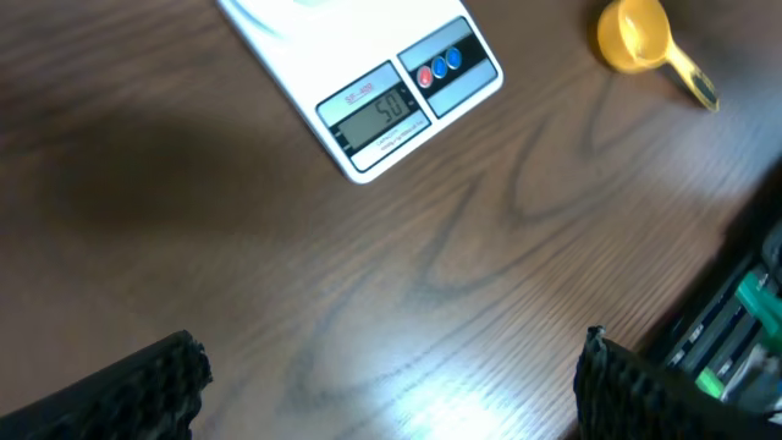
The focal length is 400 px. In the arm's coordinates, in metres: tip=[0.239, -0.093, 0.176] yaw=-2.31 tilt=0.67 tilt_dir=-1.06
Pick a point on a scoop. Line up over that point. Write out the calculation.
Scoop: at (637, 43)
Spot straight below the gripper: (326, 314)
Gap right in the picture ≈ 0.256 m
Gap up in the picture ≈ 0.230 m
Picture right, in the arm's axes = (cos(yaw), sin(yaw)) = (cos(-2.31), sin(-2.31)) = (-0.674, -0.739)
Picture up, in the arm's axes = (-sin(yaw), cos(yaw)) = (0.739, -0.674)
Move = gap right × picture right + gap up × picture up = 0.256 × (-0.674, -0.739) + 0.230 × (0.739, -0.674) = (-0.003, -0.344) m
New position = tip + move = (0.239, -0.093) + (-0.003, -0.344) = (0.236, -0.437) m
Length of the move = √((-0.003)² + (-0.344)²) = 0.344 m
Lined up before the move (within 0.02 m)? 0.344 ≥ 0.02, so no
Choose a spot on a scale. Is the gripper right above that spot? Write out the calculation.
Scale: at (381, 65)
Spot straight below the gripper: (326, 314)
Gap right in the picture ≈ 0.030 m
Gap up in the picture ≈ 0.173 m
Picture right, in the arm's axes = (cos(yaw), sin(yaw)) = (cos(-2.31), sin(-2.31)) = (-0.674, -0.739)
Picture up, in the arm's axes = (-sin(yaw), cos(yaw)) = (0.739, -0.674)
Move = gap right × picture right + gap up × picture up = 0.030 × (-0.674, -0.739) + 0.173 × (0.739, -0.674) = (0.108, -0.139) m
New position = tip + move = (0.239, -0.093) + (0.108, -0.139) = (0.347, -0.232) m
Length of the move = √(0.108² + (-0.139)²) = 0.176 m
Lined up (within 0.02 m)? 0.176 ≥ 0.02, so no
